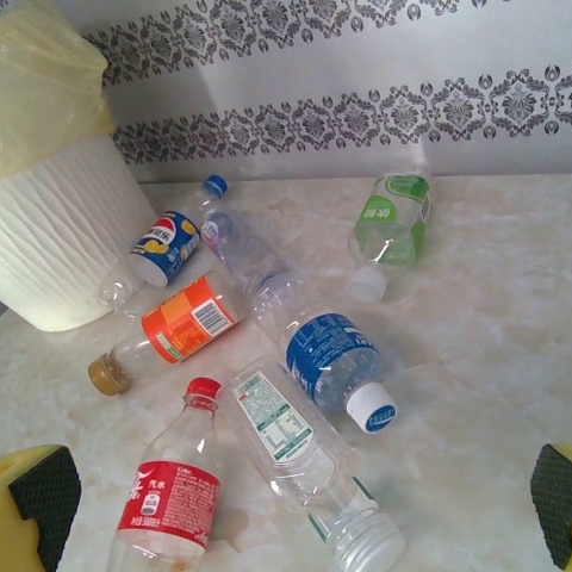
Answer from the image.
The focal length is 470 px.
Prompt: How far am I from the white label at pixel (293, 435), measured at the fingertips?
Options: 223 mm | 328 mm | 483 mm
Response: 223 mm

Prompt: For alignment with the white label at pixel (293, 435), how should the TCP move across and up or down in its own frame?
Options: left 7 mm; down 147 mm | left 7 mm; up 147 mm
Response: left 7 mm; down 147 mm

